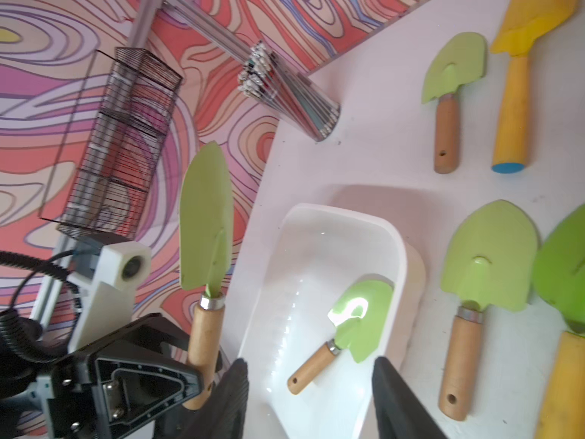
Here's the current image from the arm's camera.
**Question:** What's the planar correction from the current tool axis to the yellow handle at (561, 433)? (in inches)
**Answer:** 6.4 inches right, then 3.8 inches down

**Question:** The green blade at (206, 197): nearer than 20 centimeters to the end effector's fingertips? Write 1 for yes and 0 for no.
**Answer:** 1

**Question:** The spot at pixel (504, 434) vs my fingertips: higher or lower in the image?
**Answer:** Lower

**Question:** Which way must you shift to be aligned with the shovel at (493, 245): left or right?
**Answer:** Right

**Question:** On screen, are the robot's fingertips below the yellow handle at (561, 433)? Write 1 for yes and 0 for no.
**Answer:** 0

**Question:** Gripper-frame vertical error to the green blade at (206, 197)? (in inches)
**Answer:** 0.9 inches up

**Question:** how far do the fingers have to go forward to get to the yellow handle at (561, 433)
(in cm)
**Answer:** About 3.0 centimeters

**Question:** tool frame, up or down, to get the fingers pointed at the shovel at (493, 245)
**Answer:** Down

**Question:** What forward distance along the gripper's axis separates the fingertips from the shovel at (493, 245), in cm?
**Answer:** About 14.3 centimeters

